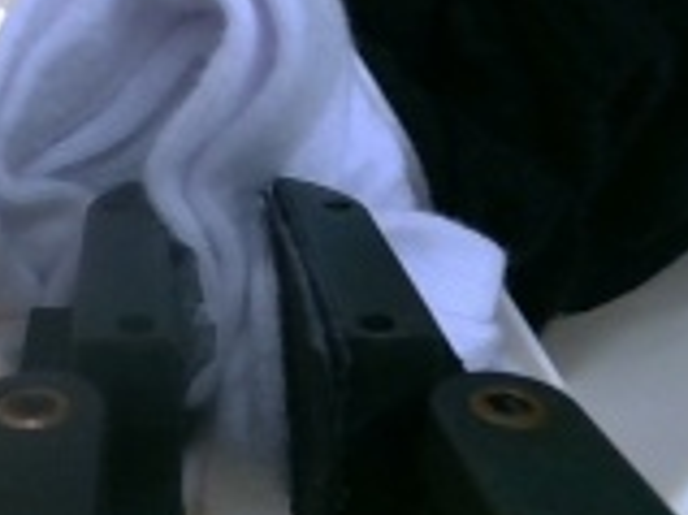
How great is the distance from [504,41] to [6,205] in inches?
2.56

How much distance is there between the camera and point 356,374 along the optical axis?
0.07 meters

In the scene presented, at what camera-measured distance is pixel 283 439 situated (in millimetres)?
84

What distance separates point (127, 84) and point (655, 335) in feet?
0.24

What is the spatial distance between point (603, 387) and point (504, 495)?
6.2cm

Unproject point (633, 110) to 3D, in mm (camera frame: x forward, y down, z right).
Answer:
(114, -17, 32)

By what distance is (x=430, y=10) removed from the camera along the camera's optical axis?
12.1 cm

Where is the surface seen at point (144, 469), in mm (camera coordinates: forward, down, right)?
(71, 16, -15)

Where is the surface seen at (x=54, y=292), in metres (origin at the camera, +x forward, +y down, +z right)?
(0.086, 0.003, -0.027)

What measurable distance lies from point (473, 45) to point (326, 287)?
2.16 inches

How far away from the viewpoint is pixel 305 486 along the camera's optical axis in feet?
0.27

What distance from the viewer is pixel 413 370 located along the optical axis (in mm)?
73

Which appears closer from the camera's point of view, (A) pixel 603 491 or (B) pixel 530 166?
(A) pixel 603 491

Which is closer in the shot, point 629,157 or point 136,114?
point 136,114

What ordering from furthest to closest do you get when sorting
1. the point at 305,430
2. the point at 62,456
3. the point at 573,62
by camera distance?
the point at 573,62 → the point at 305,430 → the point at 62,456

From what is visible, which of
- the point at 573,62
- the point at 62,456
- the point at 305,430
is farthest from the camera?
the point at 573,62

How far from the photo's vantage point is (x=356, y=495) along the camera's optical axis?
76 mm

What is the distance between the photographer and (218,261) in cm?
8.4

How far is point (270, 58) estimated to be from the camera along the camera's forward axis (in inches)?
3.12

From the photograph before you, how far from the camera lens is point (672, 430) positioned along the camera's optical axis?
106mm

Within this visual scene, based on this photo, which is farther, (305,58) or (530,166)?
(530,166)

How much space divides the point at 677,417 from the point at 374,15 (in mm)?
57
